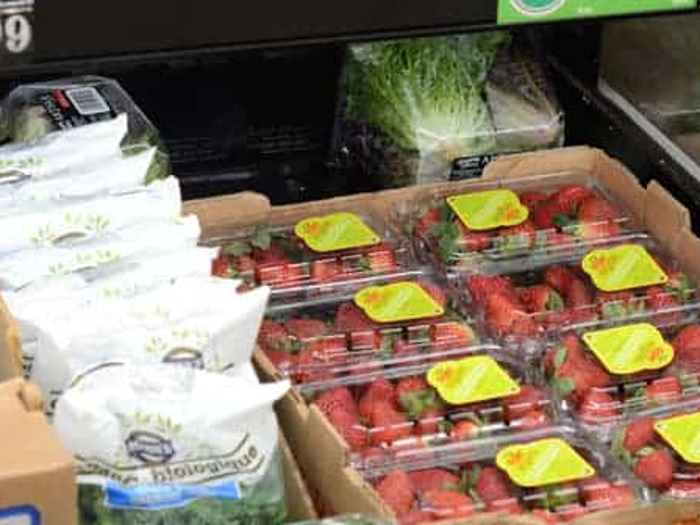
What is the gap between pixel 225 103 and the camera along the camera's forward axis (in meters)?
2.61

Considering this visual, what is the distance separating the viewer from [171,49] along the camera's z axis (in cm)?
162

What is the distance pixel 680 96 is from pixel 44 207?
0.89 meters

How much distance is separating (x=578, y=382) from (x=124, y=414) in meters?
0.60

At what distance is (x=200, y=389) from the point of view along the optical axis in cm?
190

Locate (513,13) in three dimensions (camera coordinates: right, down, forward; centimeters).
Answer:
(15, -23, 171)

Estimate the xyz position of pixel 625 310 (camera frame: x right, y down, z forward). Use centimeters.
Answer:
(35, 6, 237)

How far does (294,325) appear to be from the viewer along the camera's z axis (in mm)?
2326

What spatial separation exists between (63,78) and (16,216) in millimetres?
443

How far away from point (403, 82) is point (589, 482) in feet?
2.65

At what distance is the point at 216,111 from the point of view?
2.62 meters

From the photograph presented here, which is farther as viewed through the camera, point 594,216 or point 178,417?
point 594,216

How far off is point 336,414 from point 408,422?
3.2 inches

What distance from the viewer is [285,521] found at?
199 centimetres

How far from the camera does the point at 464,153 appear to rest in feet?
8.76

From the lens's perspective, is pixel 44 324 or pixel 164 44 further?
pixel 44 324

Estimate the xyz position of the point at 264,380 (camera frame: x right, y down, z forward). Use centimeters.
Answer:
(-10, 14, 222)

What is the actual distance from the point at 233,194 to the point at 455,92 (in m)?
0.36

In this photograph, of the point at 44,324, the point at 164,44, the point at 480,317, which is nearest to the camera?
the point at 164,44

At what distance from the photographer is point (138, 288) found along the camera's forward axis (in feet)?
6.86

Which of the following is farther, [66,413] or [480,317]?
[480,317]

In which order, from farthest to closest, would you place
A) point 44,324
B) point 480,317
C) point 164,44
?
point 480,317 → point 44,324 → point 164,44

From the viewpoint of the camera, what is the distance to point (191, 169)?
2.63 metres
